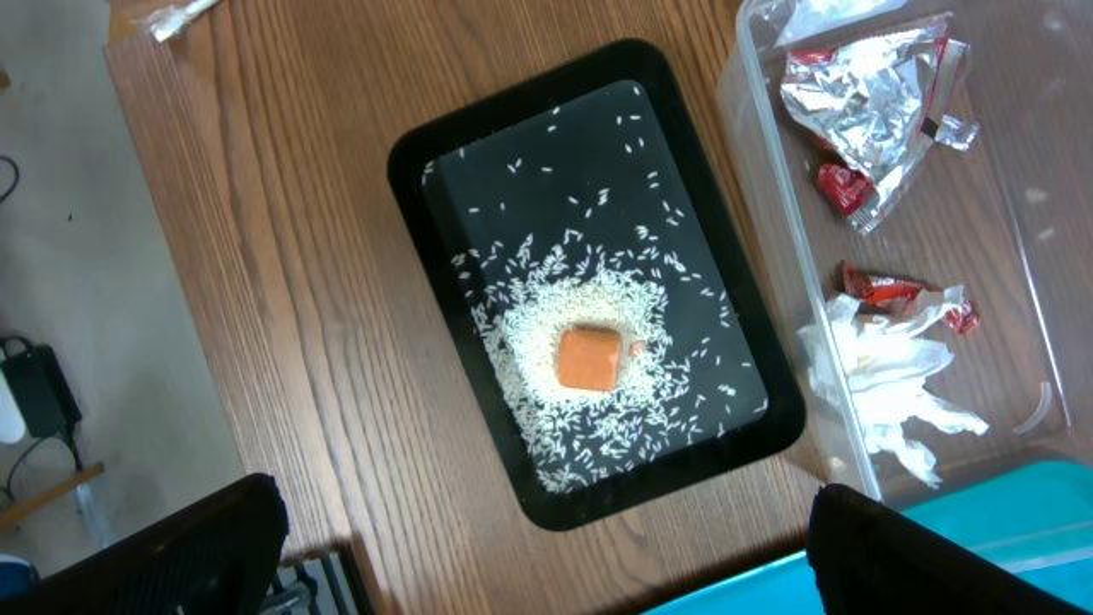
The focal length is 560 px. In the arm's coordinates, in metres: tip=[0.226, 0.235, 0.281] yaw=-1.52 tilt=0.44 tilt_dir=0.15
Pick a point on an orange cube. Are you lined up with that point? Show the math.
Orange cube: at (590, 351)
Where the gripper would land: (564, 355)
Gap right in the image ≈ 0.016 m
Gap up in the image ≈ 0.003 m
Image right, in the arm's axes = (cos(yaw), sin(yaw)) = (cos(-1.52), sin(-1.52)) = (0.051, -0.999)
Image up, in the arm's axes = (-sin(yaw), cos(yaw)) = (0.999, 0.051)
Move = gap right × image right + gap up × image up = 0.016 × (0.051, -0.999) + 0.003 × (0.999, 0.051) = (0.004, -0.016) m
Goal = tip + move = (0.226, 0.235) + (0.004, -0.016) = (0.230, 0.219) m
Length of the move = √(0.004² + (-0.016)²) = 0.016 m
Lined up (within 0.02 m)? 0.016 < 0.02, so yes
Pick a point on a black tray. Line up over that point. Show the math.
Black tray: at (632, 62)
Where the gripper would land: (564, 355)
Gap right in the image ≈ 0.043 m
Gap up in the image ≈ 0.193 m
Image right, in the arm's axes = (cos(yaw), sin(yaw)) = (cos(-1.52), sin(-1.52)) = (0.051, -0.999)
Image up, in the arm's axes = (-sin(yaw), cos(yaw)) = (0.999, 0.051)
Move = gap right × image right + gap up × image up = 0.043 × (0.051, -0.999) + 0.193 × (0.999, 0.051) = (0.195, -0.033) m
Goal = tip + move = (0.226, 0.235) + (0.195, -0.033) = (0.421, 0.202) m
Length of the move = √(0.195² + (-0.033)²) = 0.198 m
Lined up before moving (within 0.02 m)? 0.198 ≥ 0.02, so no
